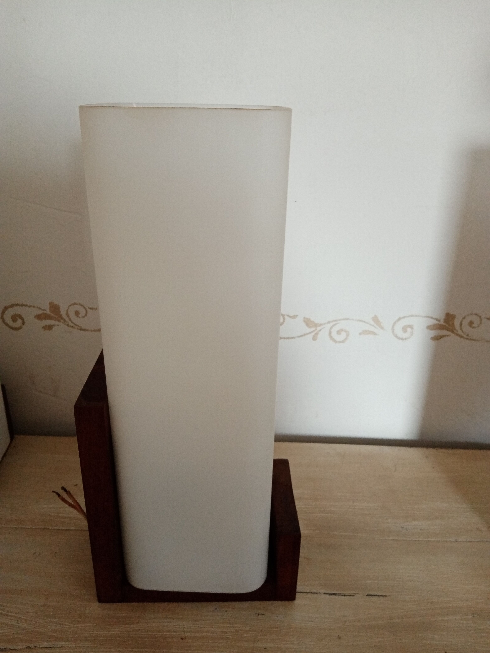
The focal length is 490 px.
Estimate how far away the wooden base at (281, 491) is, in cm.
40.5
